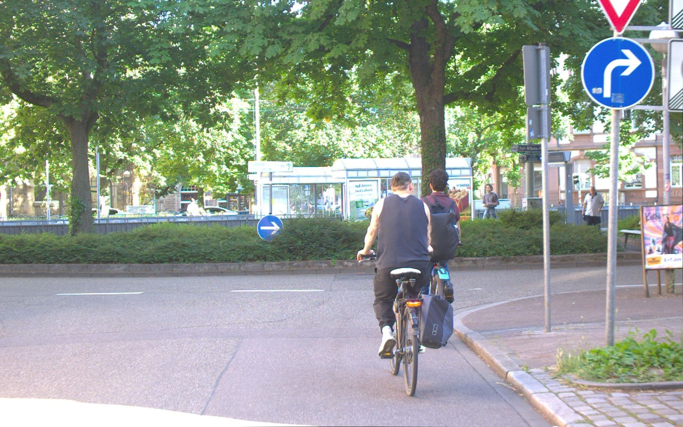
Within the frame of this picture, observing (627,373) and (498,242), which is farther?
(498,242)

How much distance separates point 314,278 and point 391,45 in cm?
685

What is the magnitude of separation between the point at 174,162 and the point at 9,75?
121 ft

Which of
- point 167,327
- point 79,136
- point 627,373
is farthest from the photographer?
point 79,136

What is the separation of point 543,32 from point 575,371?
1853 cm

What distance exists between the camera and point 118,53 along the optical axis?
1200 inches

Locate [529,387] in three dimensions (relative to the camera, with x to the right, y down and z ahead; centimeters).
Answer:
(150, 140, 961)

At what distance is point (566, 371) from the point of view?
10086mm

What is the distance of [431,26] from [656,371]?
2004cm

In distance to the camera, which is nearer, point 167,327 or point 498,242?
point 167,327

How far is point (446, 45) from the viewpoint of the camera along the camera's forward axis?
27485 millimetres

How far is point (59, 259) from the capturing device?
28.1m

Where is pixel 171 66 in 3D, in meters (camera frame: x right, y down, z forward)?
(-4.22, -3.59, 30.76)

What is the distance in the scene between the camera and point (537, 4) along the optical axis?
1001 inches

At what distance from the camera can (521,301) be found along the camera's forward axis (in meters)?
17.8

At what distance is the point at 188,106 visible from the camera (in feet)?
110

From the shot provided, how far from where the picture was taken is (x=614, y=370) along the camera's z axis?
9.61 m

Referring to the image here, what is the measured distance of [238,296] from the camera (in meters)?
18.9

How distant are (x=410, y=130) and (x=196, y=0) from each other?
137ft

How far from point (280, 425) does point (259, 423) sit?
143mm

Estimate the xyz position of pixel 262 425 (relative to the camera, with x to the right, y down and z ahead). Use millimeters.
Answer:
(-520, 1448, 8230)

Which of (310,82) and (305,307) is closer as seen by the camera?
(305,307)

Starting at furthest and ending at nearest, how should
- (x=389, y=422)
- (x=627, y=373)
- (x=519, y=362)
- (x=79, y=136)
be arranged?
(x=79, y=136) > (x=519, y=362) > (x=627, y=373) > (x=389, y=422)
